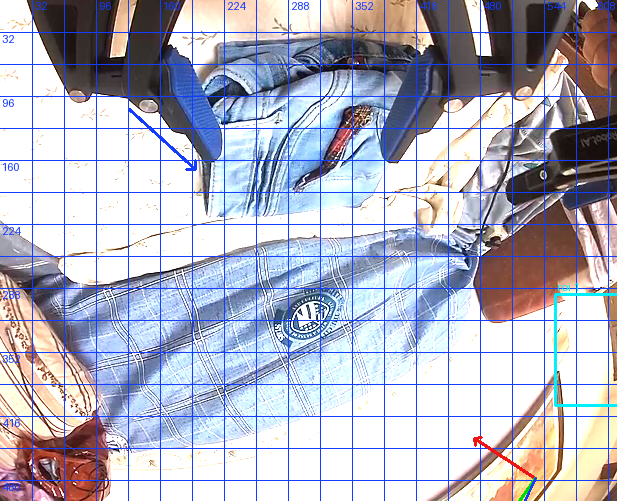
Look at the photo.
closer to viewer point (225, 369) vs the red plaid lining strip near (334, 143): the red plaid lining strip near (334, 143)
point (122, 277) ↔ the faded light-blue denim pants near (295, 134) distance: 389 millimeters
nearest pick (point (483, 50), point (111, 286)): point (483, 50)
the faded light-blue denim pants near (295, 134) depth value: 218 millimeters
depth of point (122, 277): 387 millimeters
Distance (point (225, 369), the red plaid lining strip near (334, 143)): 482 millimeters
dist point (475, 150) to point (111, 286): 730 millimeters
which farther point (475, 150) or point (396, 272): point (396, 272)
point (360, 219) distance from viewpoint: 557 millimeters
